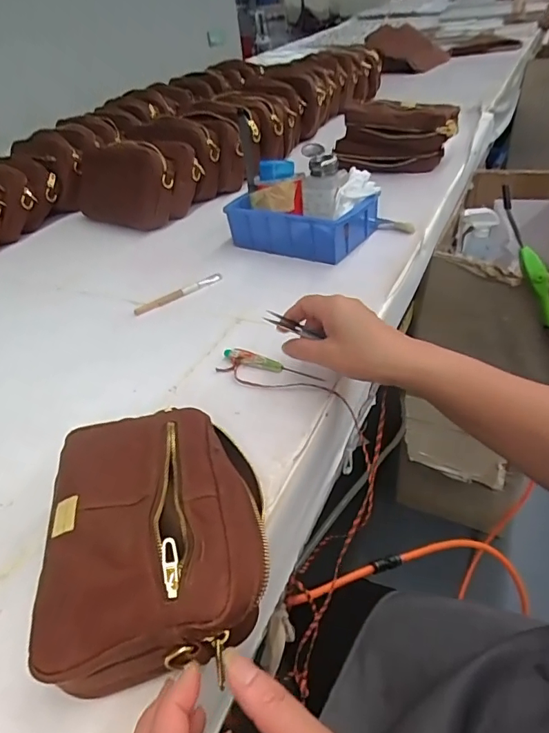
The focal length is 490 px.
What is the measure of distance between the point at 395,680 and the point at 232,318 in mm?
408

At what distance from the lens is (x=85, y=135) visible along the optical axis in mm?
1008

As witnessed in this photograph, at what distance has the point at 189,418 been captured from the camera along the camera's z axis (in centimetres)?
38.6

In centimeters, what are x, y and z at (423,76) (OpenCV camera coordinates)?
(64.3, -124.8, 208.9)

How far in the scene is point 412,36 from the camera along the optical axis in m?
1.915

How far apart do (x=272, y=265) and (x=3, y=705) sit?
582mm

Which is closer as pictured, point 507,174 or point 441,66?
point 507,174

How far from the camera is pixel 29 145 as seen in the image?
0.988 metres

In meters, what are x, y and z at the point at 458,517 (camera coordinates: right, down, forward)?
(0.444, 0.364, 1.172)

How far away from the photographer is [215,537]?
0.293 metres

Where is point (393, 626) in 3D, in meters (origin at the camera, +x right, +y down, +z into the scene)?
(0.115, 0.250, 0.468)

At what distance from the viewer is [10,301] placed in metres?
0.708

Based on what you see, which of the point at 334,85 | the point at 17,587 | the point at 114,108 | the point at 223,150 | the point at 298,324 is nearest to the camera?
the point at 17,587

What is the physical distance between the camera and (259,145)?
0.989m

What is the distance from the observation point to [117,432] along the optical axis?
382 mm

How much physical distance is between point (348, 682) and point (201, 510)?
0.875 feet

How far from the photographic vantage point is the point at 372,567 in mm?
563

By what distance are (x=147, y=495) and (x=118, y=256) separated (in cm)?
57.7

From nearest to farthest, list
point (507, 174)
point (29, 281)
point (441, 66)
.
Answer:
1. point (29, 281)
2. point (507, 174)
3. point (441, 66)

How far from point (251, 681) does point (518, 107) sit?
7.189ft

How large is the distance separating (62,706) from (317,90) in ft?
4.185

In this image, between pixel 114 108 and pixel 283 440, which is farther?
pixel 114 108

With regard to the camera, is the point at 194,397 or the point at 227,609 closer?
the point at 227,609
